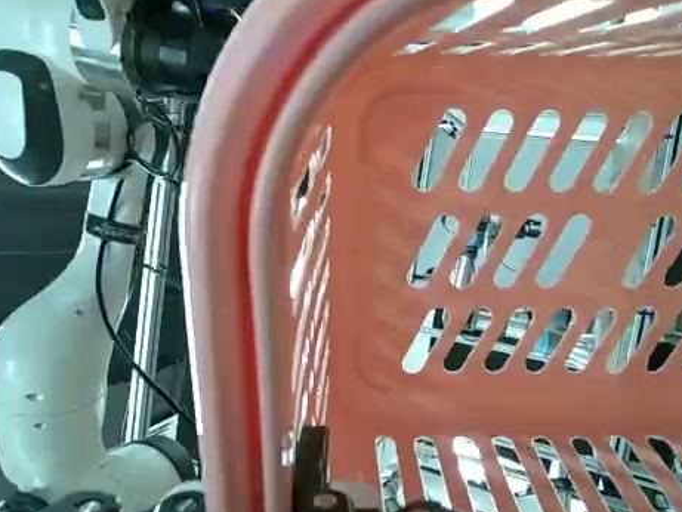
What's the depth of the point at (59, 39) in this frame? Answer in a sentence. That's 400 mm.
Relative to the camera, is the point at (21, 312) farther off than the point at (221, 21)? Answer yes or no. Yes
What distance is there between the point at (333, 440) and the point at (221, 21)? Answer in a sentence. My estimate is 297 mm.
